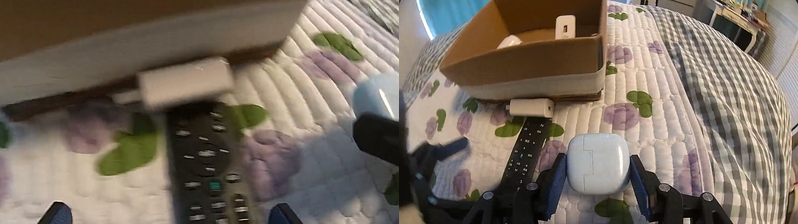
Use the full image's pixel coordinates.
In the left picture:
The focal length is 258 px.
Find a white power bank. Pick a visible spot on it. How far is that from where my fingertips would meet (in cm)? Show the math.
Where the fingertips would meet: pixel (169, 200), depth ≈ 13.1 cm
White power bank: pixel (186, 86), depth ≈ 14.2 cm
Ahead = object depth − fingertip depth = 14.2 − 13.1 = 1.1 cm
Right of the fingertips ≈ 1.0 cm
Down from the fingertips ≈ -6.1 cm
Straight-line distance = √(ahead² + right² + down²) = √(1.1² + 1.0² + (-6.1)²) = 6.3 cm
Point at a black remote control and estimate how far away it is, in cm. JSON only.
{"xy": [216, 216], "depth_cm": 12.7}
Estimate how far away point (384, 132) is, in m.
0.080
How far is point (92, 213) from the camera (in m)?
0.136
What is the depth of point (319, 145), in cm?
13.9
